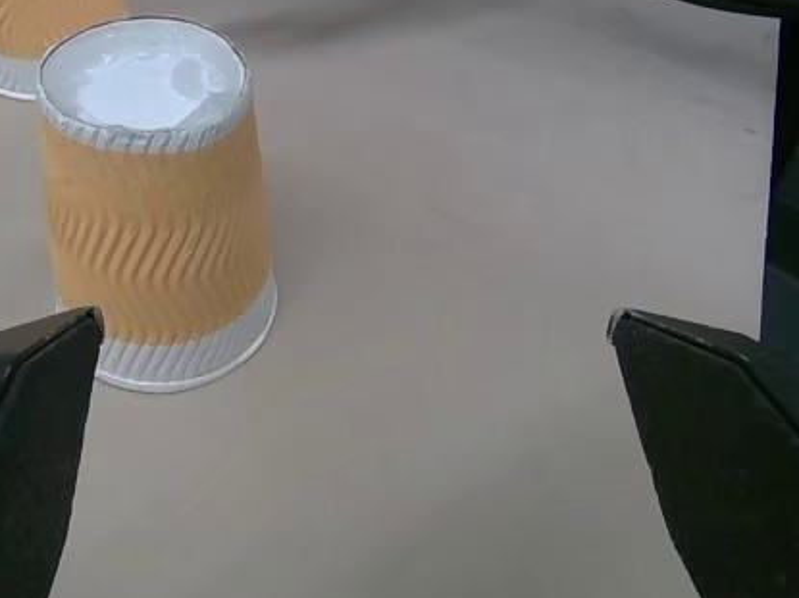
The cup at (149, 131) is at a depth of 17cm.
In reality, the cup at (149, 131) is 6cm wide.
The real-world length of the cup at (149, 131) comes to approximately 11cm.
